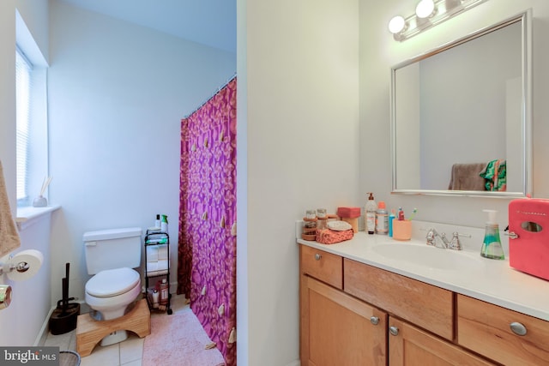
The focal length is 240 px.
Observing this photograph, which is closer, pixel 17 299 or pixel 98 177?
pixel 17 299

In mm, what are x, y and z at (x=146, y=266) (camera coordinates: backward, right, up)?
(-2186, -1161, -753)

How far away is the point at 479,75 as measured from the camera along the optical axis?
3.92 feet

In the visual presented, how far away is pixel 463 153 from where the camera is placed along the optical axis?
4.11ft

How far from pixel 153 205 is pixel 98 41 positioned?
63.4 inches

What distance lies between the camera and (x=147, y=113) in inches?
96.7

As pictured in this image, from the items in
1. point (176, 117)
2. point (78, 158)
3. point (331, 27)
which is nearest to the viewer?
point (331, 27)

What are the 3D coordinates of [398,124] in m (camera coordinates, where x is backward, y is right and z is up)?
(-1.52, 0.78, 0.37)

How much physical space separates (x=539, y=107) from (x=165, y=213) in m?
2.82

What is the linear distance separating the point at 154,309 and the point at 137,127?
1743 mm

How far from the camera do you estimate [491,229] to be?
1.05m

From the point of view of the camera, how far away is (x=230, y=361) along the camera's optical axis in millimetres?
1510

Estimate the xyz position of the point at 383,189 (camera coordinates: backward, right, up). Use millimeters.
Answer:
(-1614, 731, -46)

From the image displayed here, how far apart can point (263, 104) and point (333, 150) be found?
578 millimetres

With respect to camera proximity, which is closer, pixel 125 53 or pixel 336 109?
pixel 336 109

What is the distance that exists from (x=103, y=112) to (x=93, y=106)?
88mm

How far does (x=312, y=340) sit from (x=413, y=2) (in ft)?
6.75

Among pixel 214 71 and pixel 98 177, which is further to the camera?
pixel 214 71

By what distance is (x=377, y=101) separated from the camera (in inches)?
64.1

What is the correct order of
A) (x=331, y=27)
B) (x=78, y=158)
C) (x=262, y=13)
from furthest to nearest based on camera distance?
1. (x=78, y=158)
2. (x=331, y=27)
3. (x=262, y=13)

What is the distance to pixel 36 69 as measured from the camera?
2.01 m

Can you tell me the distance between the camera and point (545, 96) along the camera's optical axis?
101 cm

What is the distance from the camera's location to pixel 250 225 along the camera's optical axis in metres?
1.32
